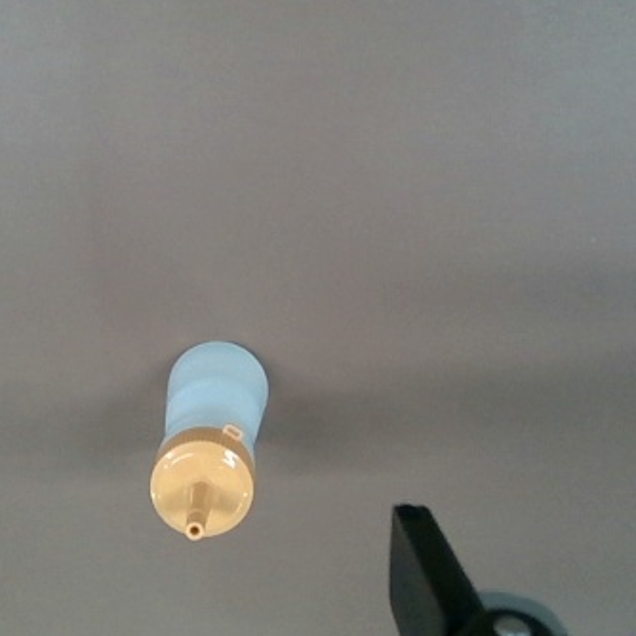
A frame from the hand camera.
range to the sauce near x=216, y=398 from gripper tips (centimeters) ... 27
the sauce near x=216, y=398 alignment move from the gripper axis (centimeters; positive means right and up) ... (1, -6)
